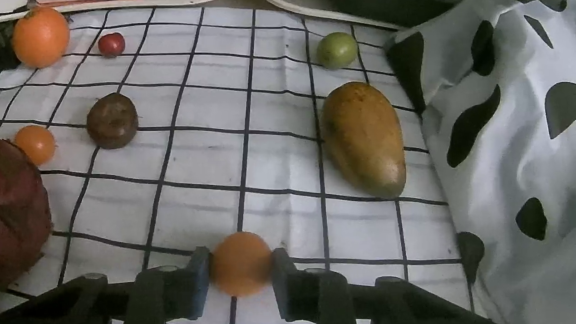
Planning a pinch grasp: is the dark round fruit at (112, 121) narrower than the 5 cm finger gap?
(A) No
(B) Yes
B
Of the cow-print cloth and the large orange, which has the smaller depth?
(A) the large orange
(B) the cow-print cloth
B
dist the cow-print cloth at (506, 78) to the dark round fruit at (112, 121)?
(A) 14.5 cm
(B) 4.9 cm
(C) 8.5 cm
(D) 25.0 cm
D
